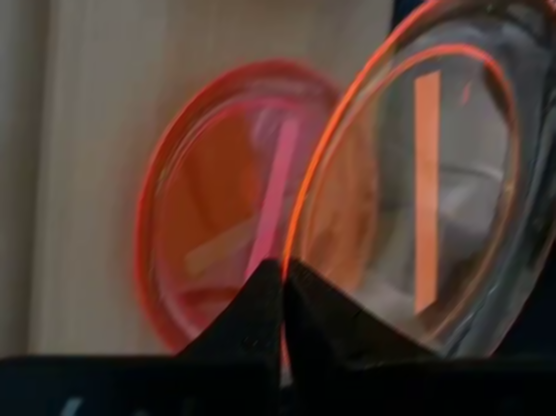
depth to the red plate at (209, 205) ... 8 inches.
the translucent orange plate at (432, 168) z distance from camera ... 6 inches.
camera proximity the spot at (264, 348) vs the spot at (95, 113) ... The spot at (264, 348).
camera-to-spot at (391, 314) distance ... 6 inches.
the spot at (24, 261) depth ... 7 inches.
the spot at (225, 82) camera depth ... 7 inches.
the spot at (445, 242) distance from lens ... 7 inches.
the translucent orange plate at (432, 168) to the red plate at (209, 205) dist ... 4 inches.
